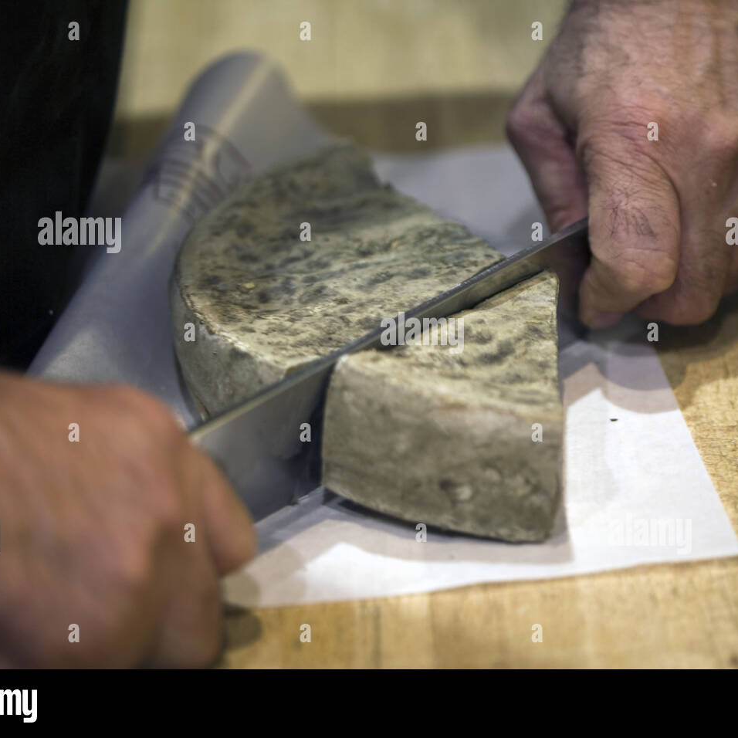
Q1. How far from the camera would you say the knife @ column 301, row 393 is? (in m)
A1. 0.563 m

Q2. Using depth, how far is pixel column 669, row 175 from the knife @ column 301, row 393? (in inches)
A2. 8.1 in

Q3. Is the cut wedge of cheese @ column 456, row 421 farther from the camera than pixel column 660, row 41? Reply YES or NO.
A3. NO

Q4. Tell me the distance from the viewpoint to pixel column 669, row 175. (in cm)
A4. 64.6 cm

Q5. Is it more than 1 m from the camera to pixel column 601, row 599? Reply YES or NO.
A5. NO

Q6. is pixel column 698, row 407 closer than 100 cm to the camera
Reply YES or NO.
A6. YES

